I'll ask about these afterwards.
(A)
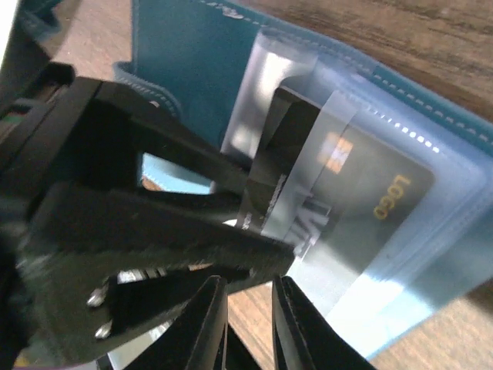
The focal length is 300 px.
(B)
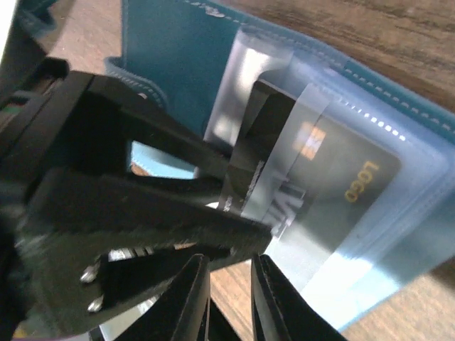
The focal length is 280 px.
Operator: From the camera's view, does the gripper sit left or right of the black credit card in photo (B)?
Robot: left
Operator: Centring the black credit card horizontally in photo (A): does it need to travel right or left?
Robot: left
